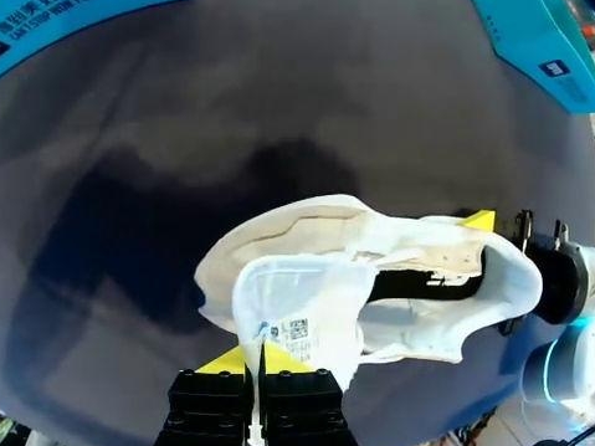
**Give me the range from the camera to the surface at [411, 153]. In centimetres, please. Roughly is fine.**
24cm

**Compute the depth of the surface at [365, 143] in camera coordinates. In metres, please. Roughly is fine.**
0.23m

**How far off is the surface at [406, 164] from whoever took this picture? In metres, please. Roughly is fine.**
0.24m

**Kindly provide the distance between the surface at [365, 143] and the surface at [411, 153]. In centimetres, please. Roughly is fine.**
5cm

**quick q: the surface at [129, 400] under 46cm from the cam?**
Yep

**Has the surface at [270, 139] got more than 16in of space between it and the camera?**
Nope

